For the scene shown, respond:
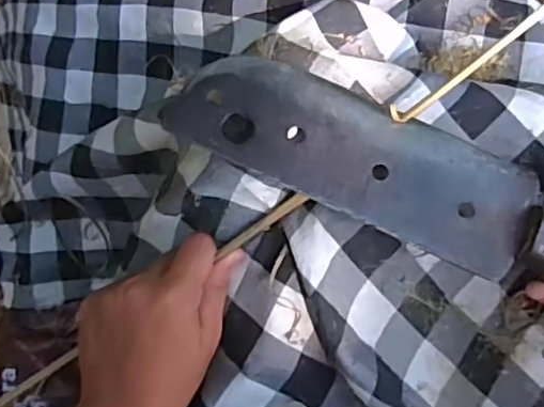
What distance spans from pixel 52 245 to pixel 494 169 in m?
0.403

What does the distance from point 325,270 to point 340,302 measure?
22 mm

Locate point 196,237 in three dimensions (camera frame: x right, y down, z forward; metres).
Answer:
(-0.047, 0.020, 0.401)

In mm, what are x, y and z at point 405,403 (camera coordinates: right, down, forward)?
(81, 119, 403)

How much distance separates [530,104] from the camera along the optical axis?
1.352 ft

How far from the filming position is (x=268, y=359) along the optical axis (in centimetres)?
39.9

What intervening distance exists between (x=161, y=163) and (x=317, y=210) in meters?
0.138

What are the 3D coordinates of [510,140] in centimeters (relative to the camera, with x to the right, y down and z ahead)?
(15.7, -4.3, 41.6)

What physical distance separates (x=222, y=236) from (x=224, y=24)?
0.166 meters

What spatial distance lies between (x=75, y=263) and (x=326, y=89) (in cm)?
32.8

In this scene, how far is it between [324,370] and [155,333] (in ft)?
0.357

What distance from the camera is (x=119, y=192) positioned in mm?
519

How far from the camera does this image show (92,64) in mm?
549

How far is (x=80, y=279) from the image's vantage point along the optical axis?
599 millimetres

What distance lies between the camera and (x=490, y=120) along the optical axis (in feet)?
1.347

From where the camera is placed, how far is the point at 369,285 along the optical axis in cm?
39.9

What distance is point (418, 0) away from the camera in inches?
18.23

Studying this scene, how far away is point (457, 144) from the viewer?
14.59 inches

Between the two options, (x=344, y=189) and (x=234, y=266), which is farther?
(x=234, y=266)
